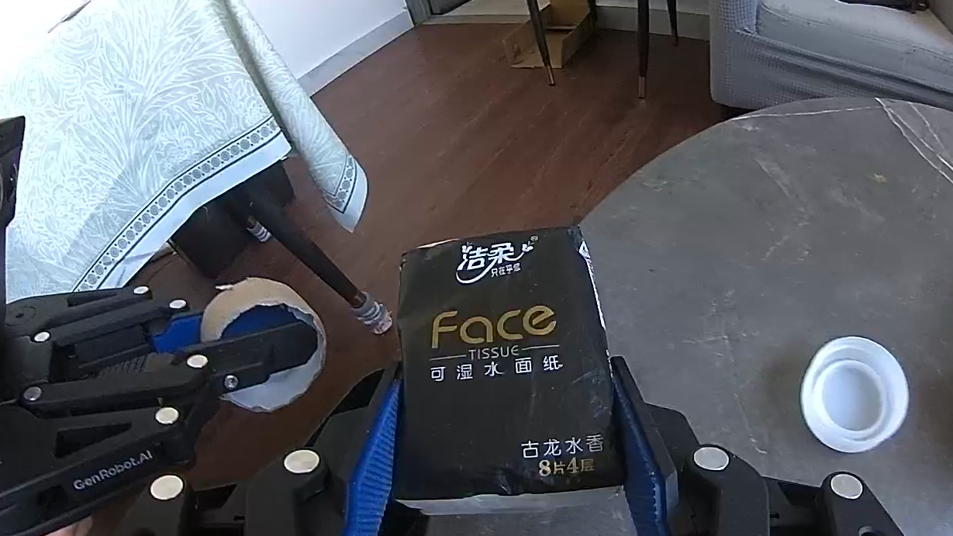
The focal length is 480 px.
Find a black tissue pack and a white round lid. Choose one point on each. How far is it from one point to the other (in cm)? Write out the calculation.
Black tissue pack: at (508, 388), depth: about 10.3 cm
White round lid: at (853, 392), depth: about 12.5 cm
Difference across the image: about 11.9 cm
Depth difference = 12.5 - 10.3 = 2.2 cm
Straight-line distance = sqrt(difference across the image^2 + depth difference^2) = sqrt(11.9^2 + 2.2^2) = 12.1 cm
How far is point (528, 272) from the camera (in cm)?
12.0
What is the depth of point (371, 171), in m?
1.268
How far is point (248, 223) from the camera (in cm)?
110.7
